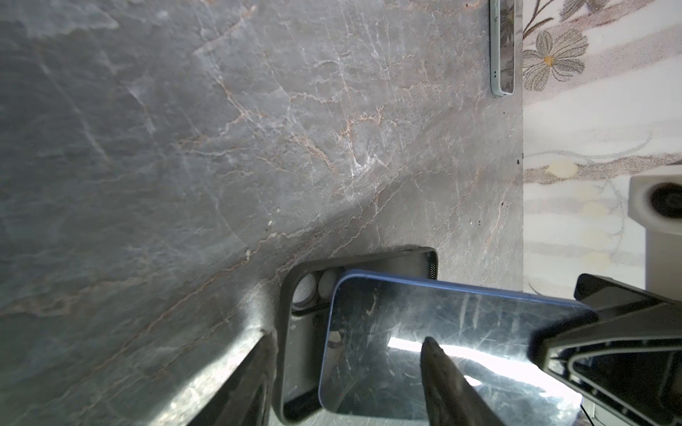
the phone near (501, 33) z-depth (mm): 298
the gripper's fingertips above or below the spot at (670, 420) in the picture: above
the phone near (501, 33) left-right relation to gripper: right
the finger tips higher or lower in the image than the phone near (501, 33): lower
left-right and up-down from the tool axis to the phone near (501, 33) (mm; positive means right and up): 195, 140
